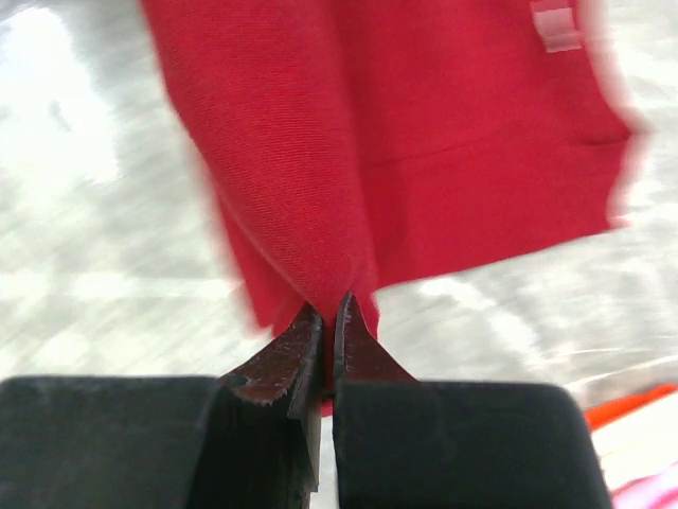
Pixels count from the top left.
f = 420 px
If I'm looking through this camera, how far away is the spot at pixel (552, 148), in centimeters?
26.7 cm
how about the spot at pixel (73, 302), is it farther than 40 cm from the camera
no
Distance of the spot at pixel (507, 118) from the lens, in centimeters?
25.7 cm
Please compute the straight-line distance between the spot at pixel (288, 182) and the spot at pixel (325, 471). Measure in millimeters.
92 mm
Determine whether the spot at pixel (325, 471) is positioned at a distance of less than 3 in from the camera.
yes
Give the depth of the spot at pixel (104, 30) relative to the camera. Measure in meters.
0.214 m
